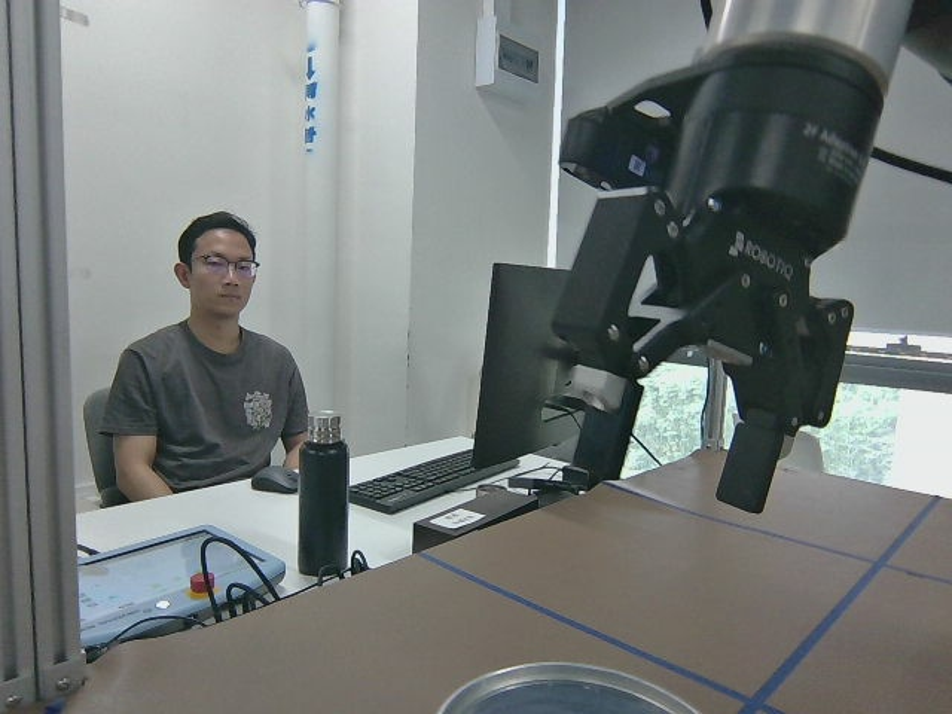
Question: the depth at the black bottle? [centimeters]
Answer: 95.8 cm.

Question: would the black bottle be more than 10 cm across
Answer: No.

Question: Length of the black bottle? [centimeters]
Answer: 22.6 cm.

